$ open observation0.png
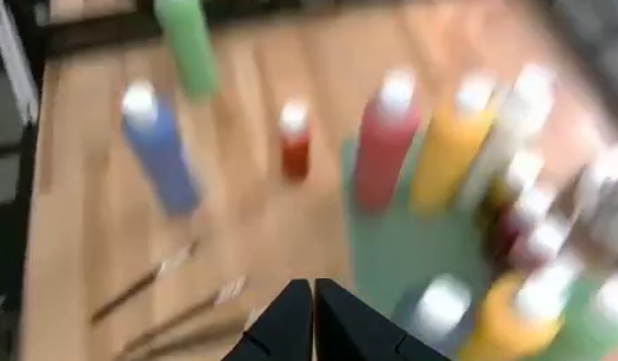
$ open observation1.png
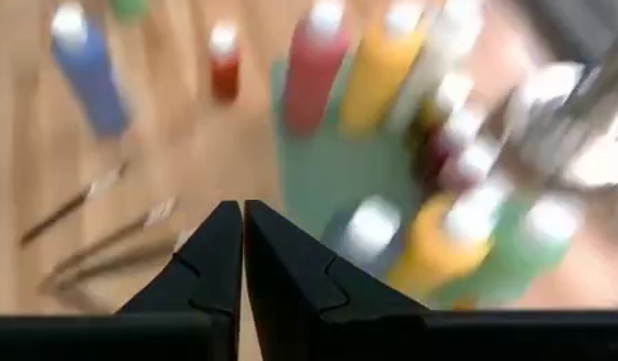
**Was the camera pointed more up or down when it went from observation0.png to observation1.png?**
down

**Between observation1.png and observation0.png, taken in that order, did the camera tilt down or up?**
up

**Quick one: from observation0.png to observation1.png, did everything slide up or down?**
up

